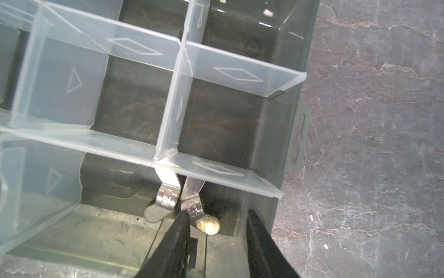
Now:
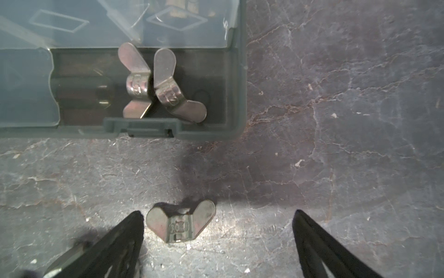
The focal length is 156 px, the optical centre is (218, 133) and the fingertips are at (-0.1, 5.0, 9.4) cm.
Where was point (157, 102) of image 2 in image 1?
[178, 211]
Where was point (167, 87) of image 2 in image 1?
[192, 204]
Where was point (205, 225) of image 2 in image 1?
out of view
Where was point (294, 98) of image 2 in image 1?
[296, 225]
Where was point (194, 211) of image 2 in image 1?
out of view
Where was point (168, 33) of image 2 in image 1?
[203, 170]
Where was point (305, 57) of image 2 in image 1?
[313, 192]
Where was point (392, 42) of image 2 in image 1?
[382, 195]
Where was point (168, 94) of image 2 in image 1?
[191, 211]
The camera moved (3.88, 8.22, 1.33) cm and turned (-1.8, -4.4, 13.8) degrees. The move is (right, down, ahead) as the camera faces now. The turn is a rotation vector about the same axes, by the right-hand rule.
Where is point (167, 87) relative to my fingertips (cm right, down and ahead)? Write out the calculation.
In image 1: (192, 204)
Lens distortion: small
Corrected for the turn = (192, 204) rotated by (1.8, 4.4, -13.8) degrees = (221, 200)
Disparity in y = 200 - 87 = 113 px
Pixels from centre = 200 - 133 = 67 px
Depth = (focal length · move down - pixels from centre · move ahead) / disparity = (156 · 8.22 - 67 · 1.33) / 113 = (1282.32 - 89.11) / 113 = 1193.21 / 113 = 10.6 cm
Right of the camera ≈ -3.4 cm
Down from the camera ≈ -2.8 cm
Offset = (right, down, depth) - fingertips = (-3.4, -2.8, 10.6) - (-0.1, 5.0, 9.4) = (-3.3, -7.8, 1.2) cm
Is that point where the fingertips would close? no
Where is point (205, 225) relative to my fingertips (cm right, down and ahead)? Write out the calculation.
In image 1: out of view, so can't triangulate
Depth ≈ 11.9 cm
Right of the camera ≈ -1.0 cm
Down from the camera ≈ 6.6 cm
Offset = (right, down, depth) - fingertips = (-1.0, 6.6, 11.9) - (-0.1, 5.0, 9.4) = (-0.9, 1.6, 2.5) cm
Is that point where the fingertips would close? no
